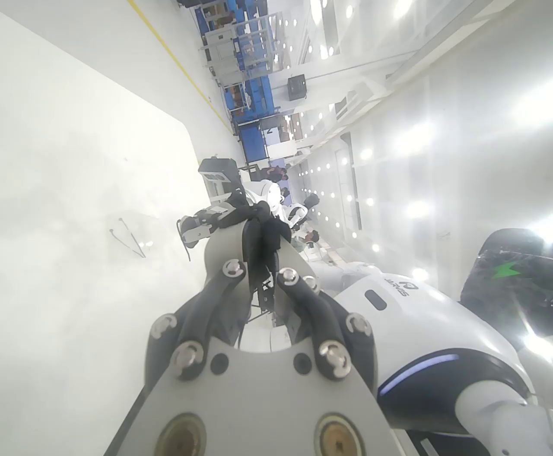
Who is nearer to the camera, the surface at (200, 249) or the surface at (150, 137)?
The surface at (150, 137) is nearer the lens.
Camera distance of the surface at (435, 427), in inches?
Roughly 12.8 inches.
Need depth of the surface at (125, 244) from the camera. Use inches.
Roughly 14.9 inches.
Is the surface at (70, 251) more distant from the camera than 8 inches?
Yep
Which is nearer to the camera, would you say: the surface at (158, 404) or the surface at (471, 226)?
That would be the surface at (158, 404).
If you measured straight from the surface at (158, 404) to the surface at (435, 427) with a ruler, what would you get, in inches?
I'd say 20.1 inches.
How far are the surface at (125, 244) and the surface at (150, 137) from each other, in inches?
Best guess: 13.2 inches.
